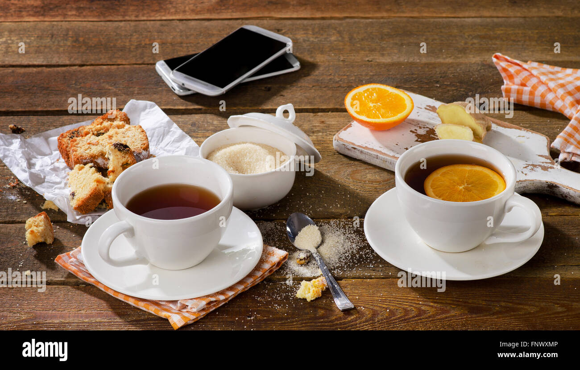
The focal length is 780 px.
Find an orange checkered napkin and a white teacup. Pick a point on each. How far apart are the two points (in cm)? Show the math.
Orange checkered napkin: at (181, 306), depth ≈ 62.4 cm
White teacup: at (461, 214), depth ≈ 62.4 cm
Difference across the image ≈ 23.6 cm
Depth difference = 62.4 - 62.4 = 0.0 cm
Straight-line distance = √(difference across the image² + depth difference²) = √(23.6² + 0.0²) = 23.6 cm
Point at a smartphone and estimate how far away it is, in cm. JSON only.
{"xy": [263, 72], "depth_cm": 96.9}
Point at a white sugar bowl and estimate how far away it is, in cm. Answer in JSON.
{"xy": [271, 137], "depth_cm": 77.2}
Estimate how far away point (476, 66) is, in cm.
99.7
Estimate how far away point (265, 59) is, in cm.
97.2
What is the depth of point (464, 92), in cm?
94.0
